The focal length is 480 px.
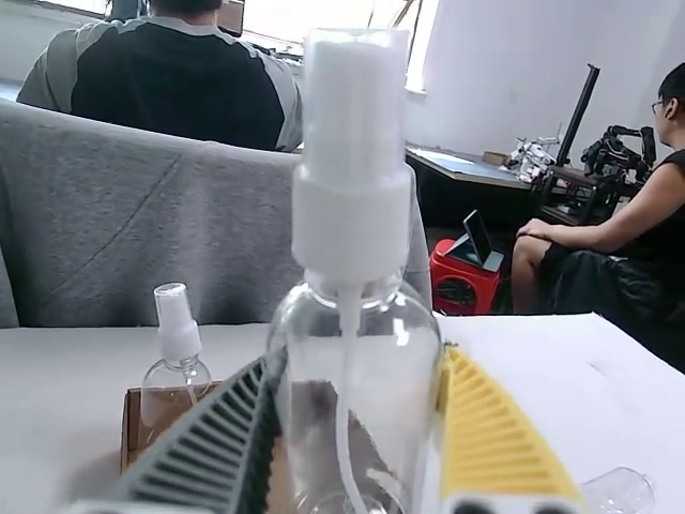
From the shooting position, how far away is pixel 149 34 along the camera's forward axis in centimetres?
72.1

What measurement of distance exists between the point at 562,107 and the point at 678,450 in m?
3.309

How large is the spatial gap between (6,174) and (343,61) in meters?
0.547

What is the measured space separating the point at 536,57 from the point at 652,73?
72.4 centimetres

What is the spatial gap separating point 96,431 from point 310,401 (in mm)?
397

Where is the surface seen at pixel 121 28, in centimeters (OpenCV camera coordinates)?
(-32.9, -34.0, 71.6)

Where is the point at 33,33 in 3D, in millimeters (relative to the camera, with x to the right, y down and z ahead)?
(-1730, -1253, 2680)

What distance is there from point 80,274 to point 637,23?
3.654m

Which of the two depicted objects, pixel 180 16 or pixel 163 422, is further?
pixel 180 16

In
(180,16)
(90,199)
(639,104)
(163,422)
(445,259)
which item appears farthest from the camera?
(639,104)

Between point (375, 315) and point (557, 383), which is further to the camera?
point (557, 383)

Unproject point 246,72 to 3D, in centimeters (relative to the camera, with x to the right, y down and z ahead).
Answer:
(-15.4, -29.4, 76.4)

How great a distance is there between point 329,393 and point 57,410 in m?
0.433

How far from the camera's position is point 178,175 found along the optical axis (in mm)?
527

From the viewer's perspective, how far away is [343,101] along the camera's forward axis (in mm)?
80

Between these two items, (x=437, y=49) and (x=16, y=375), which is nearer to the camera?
(x=16, y=375)

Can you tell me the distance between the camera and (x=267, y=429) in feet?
0.330

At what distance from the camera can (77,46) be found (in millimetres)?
707

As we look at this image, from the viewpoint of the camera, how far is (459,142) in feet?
11.890

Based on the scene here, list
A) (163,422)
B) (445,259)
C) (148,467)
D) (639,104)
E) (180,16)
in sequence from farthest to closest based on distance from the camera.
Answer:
(639,104), (445,259), (180,16), (163,422), (148,467)

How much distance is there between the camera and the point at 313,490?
0.376 feet

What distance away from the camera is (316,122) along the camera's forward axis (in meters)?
0.084

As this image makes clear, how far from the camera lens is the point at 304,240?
9.7cm
